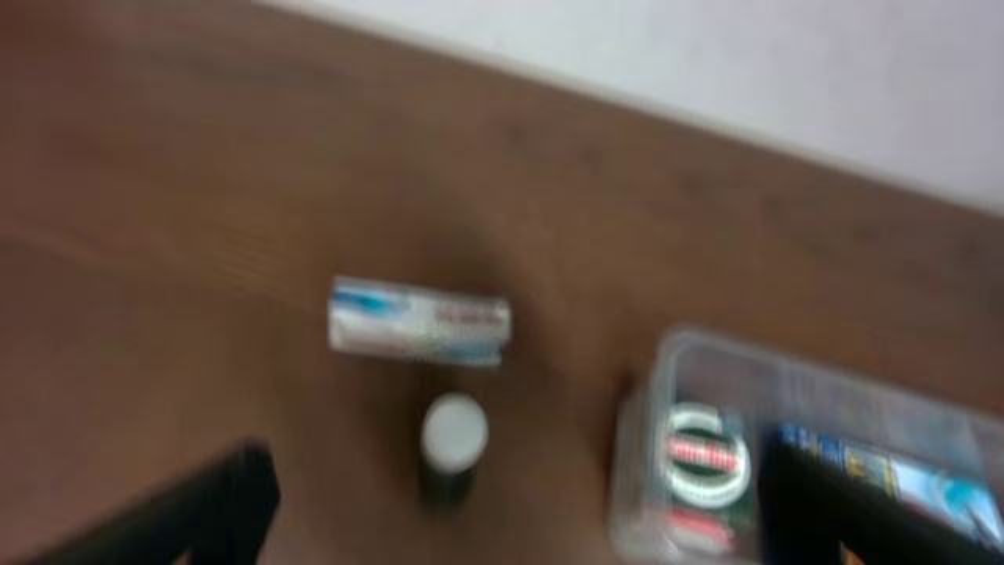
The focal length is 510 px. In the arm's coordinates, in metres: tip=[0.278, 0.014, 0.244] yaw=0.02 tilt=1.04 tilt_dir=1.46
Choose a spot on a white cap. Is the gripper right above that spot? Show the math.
White cap: pixel (455, 429)
Going straight down, the gripper lands at: (410, 562)
Offset right in the picture ≈ 0.009 m
Offset up in the picture ≈ 0.050 m
Picture right, in the arm's axes = (cos(yaw), sin(yaw)) = (cos(0.02), sin(0.02)) = (1.000, 0.020)
Picture up, in the arm's axes = (-sin(yaw), cos(yaw)) = (-0.020, 1.000)
Move = offset right × picture right + offset up × picture up = 0.009 × (1.000, 0.020) + 0.050 × (-0.020, 1.000) = (0.008, 0.050) m
Target = tip + move = (0.278, 0.014) + (0.008, 0.050) = (0.286, 0.064) m
Length of the move = √(0.008² + 0.050²) = 0.051 m
Lined up (within 0.02 m)? 0.051 ≥ 0.02, so no
